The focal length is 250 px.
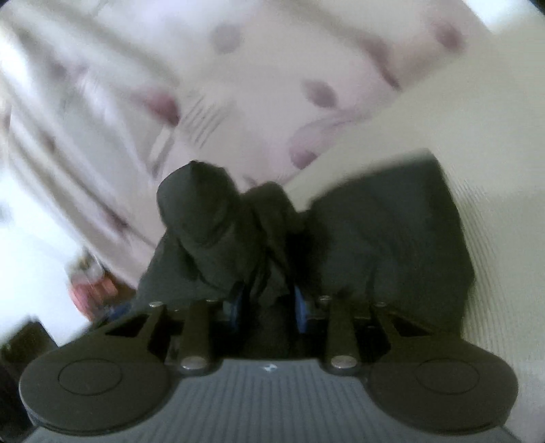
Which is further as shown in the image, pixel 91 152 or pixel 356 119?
pixel 91 152

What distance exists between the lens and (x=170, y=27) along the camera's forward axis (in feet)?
1.266

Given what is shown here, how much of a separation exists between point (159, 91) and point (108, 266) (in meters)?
0.939

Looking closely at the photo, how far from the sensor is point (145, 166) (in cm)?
69.8

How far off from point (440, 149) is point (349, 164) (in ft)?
0.596

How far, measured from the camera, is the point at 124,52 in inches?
16.36

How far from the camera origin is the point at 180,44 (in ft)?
1.344

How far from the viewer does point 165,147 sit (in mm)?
640

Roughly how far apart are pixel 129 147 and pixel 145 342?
77.0 cm

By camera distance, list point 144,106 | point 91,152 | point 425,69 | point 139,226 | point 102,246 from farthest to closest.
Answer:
point 102,246, point 139,226, point 91,152, point 144,106, point 425,69

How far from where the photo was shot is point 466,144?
0.175 m

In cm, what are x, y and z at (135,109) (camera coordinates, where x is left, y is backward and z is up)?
(36.5, -56.3, 33.0)

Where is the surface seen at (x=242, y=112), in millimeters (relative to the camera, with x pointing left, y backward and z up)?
(60, -505, 257)

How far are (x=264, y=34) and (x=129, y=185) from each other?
1.987 feet

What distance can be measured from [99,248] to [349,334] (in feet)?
4.258

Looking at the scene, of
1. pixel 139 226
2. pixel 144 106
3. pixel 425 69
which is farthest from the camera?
pixel 139 226

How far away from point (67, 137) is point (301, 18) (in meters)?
0.796

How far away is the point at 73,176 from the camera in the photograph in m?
0.728

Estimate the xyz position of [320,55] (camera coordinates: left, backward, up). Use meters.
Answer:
(-0.094, -0.386, 0.328)

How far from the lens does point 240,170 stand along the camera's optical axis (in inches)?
23.89

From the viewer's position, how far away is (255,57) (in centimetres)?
41.5

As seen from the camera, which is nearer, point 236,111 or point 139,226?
point 236,111

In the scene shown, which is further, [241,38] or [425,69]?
[241,38]
